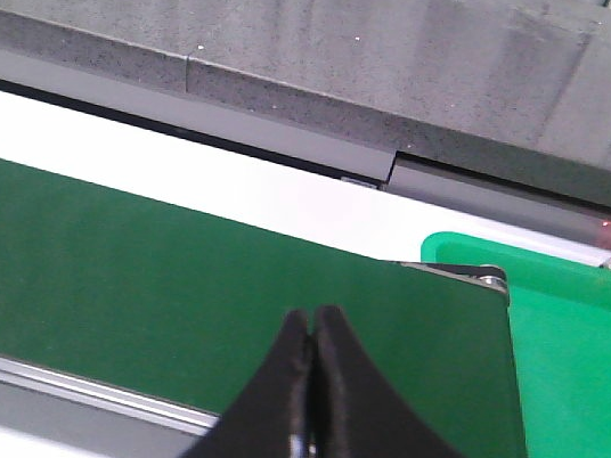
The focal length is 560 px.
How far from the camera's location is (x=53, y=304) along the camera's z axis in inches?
12.84

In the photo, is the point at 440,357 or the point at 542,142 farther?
the point at 542,142

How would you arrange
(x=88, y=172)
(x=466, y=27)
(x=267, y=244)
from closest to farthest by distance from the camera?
1. (x=267, y=244)
2. (x=88, y=172)
3. (x=466, y=27)

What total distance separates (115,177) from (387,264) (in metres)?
0.277

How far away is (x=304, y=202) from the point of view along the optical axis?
55.5 centimetres

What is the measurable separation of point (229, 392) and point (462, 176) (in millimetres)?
365

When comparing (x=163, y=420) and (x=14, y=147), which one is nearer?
(x=163, y=420)

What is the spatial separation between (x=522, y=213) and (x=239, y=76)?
0.323 metres

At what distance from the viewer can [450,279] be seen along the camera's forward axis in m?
0.403

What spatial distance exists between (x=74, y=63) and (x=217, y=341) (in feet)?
1.206

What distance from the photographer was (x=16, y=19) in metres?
0.536

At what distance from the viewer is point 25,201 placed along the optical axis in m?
0.384

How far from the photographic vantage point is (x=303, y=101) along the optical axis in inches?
21.22

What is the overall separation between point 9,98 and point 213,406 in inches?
17.77

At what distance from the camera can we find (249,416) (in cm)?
7.7

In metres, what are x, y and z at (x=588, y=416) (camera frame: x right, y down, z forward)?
(0.208, 0.137, 0.422)

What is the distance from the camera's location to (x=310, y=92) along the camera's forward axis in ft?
1.746

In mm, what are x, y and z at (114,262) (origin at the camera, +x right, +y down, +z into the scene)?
(-120, 21, 358)

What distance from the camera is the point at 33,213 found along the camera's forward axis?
0.376 m

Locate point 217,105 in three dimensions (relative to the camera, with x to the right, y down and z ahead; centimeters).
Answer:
(-9.0, -12.5, 56.5)

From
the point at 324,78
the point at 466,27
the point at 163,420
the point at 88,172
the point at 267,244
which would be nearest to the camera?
the point at 163,420
